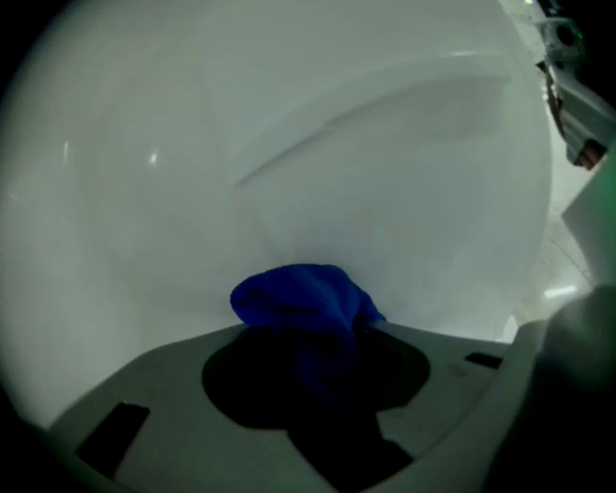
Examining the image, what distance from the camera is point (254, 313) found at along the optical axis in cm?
7.9

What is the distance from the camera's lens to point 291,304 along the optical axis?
77 mm

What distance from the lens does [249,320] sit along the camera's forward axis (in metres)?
0.08

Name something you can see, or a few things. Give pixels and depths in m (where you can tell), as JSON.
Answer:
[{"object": "white plastic dispenser cabinet", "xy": [292, 137]}, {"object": "crumpled blue cloth", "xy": [300, 300], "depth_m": 0.076}]

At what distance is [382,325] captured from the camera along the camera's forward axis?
7.0 cm

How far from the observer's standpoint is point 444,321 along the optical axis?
0.310 ft

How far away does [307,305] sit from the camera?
0.07 metres

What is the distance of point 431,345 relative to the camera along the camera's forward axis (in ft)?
0.14

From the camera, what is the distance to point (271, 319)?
0.255ft
